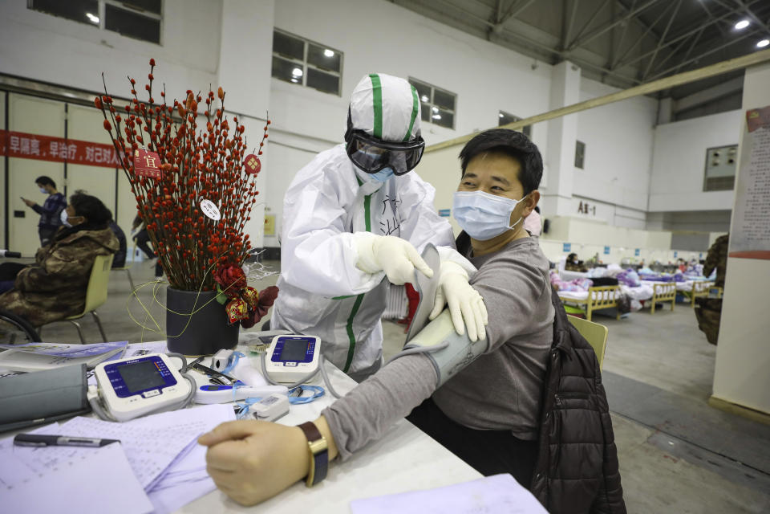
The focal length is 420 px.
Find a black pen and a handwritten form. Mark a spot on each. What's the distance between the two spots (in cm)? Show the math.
Black pen: at (59, 441), depth ≈ 60.5 cm
Handwritten form: at (154, 436), depth ≈ 65.5 cm
Difference across the image ≈ 11.1 cm
Depth difference = 65.5 - 60.5 = 5.0 cm
Total distance = √(difference across the image² + depth difference²) = √(11.1² + 5.0²) = 12.2 cm
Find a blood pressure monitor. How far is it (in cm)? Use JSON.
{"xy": [139, 385], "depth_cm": 73.3}
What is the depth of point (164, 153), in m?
0.86
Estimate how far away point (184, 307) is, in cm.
95.2
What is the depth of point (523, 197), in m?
1.04
